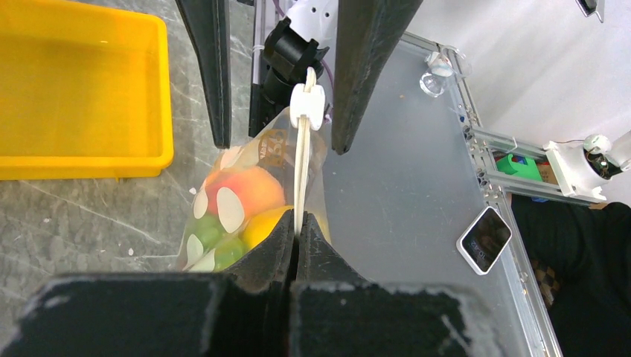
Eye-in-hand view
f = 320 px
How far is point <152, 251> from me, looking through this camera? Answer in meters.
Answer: 0.389 meters
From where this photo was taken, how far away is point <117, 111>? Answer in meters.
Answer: 0.445 meters
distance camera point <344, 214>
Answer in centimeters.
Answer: 52.2 centimeters
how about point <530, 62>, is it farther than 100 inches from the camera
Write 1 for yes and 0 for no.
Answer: 0
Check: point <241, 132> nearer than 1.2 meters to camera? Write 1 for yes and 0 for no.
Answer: 1
